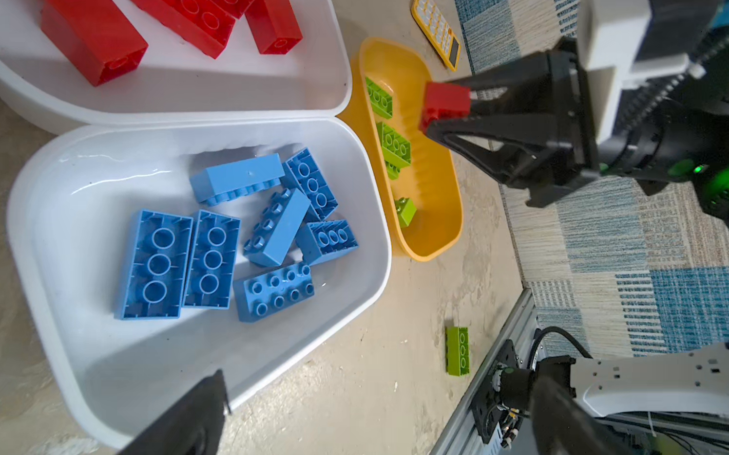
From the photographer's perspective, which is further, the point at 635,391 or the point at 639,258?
the point at 639,258

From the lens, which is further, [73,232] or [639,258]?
[639,258]

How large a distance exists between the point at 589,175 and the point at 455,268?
14.61 inches

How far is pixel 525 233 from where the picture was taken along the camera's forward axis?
801 mm

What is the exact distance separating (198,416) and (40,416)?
0.588 feet

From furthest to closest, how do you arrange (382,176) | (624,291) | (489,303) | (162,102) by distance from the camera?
(624,291) > (489,303) > (382,176) > (162,102)

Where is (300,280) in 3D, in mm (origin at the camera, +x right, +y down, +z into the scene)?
(-57, 43, 297)

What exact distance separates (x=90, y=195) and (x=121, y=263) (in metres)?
0.044

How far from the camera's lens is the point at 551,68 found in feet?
0.679

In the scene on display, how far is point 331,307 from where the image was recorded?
0.981 feet

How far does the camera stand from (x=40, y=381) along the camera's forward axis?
0.193 metres

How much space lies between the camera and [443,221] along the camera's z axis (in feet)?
1.514

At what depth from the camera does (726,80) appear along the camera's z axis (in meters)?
0.180

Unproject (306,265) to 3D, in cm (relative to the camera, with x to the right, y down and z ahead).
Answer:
(-5.1, 3.1, 29.7)

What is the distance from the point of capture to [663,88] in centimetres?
16.3

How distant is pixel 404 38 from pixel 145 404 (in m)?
0.543

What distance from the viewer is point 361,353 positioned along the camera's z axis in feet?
1.223

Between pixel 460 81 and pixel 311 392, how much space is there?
0.937 feet

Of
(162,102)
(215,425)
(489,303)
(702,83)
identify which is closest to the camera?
(215,425)

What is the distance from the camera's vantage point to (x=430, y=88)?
0.715 feet

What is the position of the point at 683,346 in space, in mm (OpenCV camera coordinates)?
(662, 230, 658)

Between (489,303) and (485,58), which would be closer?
(489,303)

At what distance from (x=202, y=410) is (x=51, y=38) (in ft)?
0.800
